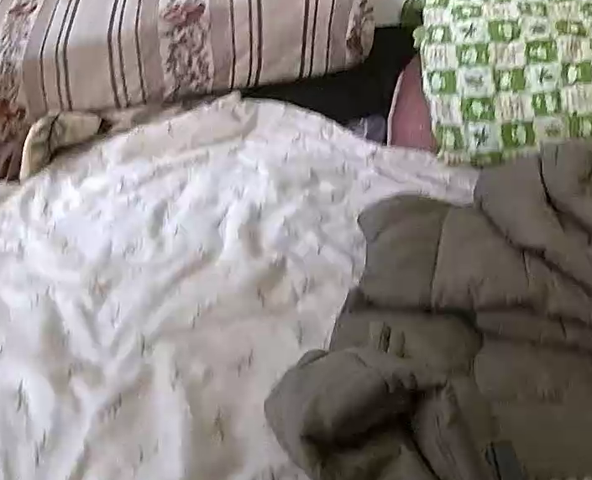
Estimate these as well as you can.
distance from camera to the spot at pixel 293,51, in centimeters? Round it. Write numbers in words. -> Seventy-one centimetres
So how far away from us is the spot at pixel 239,466 in this picture, in centimeters? Round it. Write numbers in words. -> Twenty-seven centimetres
Please tell me the depth of the spot at pixel 552,93 as seen from the camera. Answer in centimeters. Round it. Write numbers in words. -> Sixty centimetres
